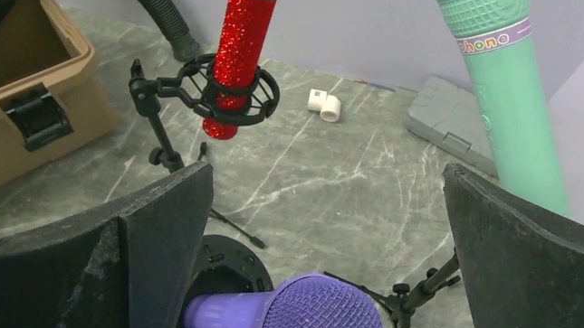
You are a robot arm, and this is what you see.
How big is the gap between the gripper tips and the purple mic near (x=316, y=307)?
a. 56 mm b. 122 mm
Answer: a
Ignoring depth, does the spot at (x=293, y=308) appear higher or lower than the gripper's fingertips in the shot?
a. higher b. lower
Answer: b
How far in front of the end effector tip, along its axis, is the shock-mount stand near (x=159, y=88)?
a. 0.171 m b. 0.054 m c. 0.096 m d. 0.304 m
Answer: a
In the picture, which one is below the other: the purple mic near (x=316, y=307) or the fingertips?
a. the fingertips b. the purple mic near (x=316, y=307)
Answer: b
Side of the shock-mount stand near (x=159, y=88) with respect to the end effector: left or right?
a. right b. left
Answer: b
